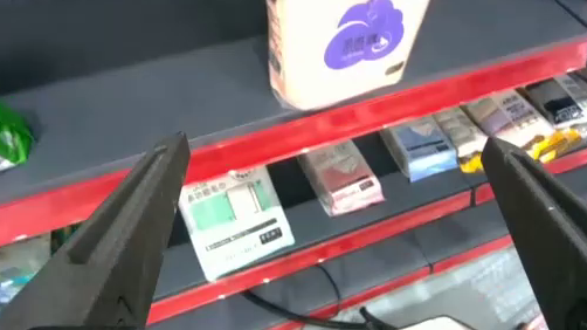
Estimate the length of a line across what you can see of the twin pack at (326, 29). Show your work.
Real size ≈ 14.5 cm
Opposite edges: (269, 29), (418, 29)
Apparent size = 418 − 269 = 149 px
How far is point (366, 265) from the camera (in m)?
1.124
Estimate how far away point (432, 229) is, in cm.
117.4
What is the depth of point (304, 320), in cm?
102.4
